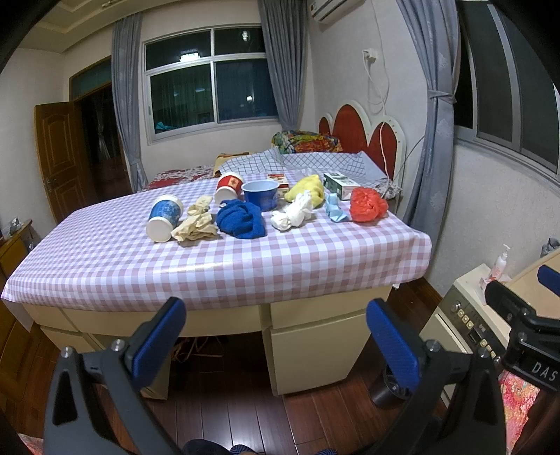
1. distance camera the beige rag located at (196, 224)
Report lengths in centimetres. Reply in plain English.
In camera coordinates, the beige rag located at (196, 224) has a depth of 36 cm.
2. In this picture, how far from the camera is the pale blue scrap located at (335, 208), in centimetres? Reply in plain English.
Along the camera's viewing axis, the pale blue scrap located at (335, 208) is 39 cm out.
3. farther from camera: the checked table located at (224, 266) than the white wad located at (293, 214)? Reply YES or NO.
NO
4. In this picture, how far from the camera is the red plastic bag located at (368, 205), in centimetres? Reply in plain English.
From where the picture was taken, the red plastic bag located at (368, 205) is about 37 cm away.
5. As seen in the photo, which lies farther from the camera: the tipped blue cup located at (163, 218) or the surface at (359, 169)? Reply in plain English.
Comparing the surface at (359, 169) and the tipped blue cup located at (163, 218), the more distant object is the surface at (359, 169).
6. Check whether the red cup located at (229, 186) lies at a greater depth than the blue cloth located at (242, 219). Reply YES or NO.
YES
